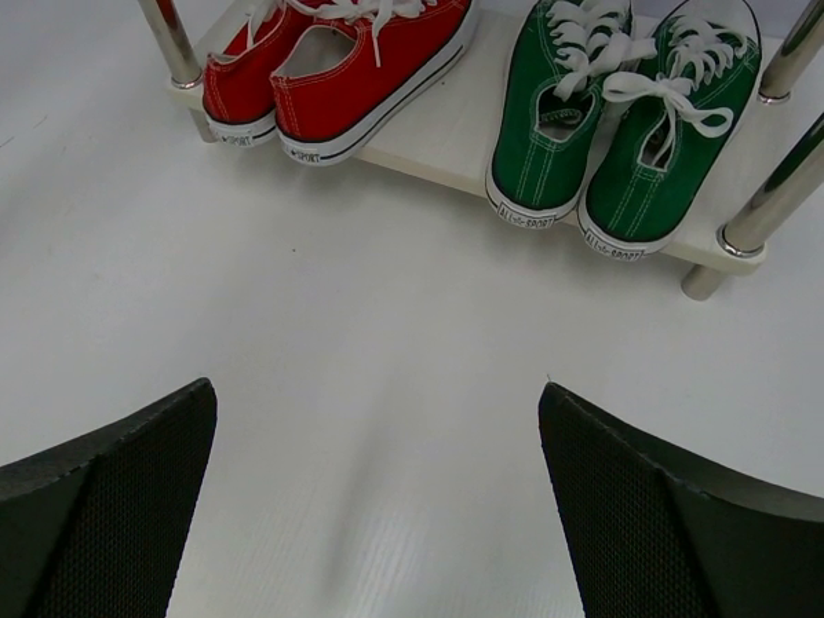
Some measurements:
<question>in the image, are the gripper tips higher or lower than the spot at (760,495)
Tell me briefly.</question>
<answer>The gripper tips are higher in the image.</answer>
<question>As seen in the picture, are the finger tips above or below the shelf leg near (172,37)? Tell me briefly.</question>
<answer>In the picture, the finger tips are below the shelf leg near (172,37).</answer>
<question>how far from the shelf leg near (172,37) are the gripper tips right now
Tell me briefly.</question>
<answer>0.411 m.</answer>
